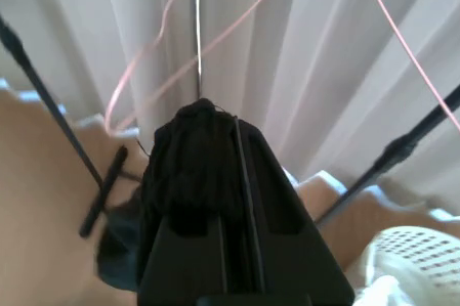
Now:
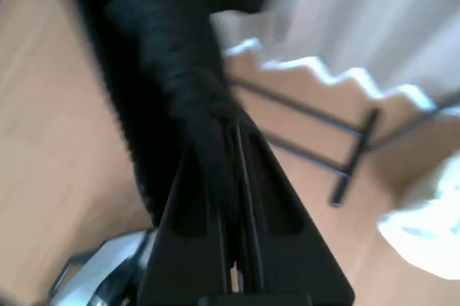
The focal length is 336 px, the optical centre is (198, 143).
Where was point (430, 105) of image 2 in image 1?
[343, 188]
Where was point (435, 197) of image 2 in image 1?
[366, 284]
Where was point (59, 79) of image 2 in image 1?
out of view
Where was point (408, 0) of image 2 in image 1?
[304, 104]
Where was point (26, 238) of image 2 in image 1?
out of view
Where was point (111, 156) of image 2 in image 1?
[31, 274]
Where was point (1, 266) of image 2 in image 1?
out of view
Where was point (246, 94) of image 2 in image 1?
hidden
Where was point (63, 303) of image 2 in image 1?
out of view
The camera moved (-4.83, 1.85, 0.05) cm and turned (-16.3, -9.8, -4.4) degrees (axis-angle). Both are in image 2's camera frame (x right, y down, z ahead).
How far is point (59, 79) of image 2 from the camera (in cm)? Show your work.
In image 1: out of view, so can't triangulate
Depth by eye: about 151.0 cm
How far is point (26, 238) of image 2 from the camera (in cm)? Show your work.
In image 1: out of view, so can't triangulate
Depth by eye: about 135.2 cm
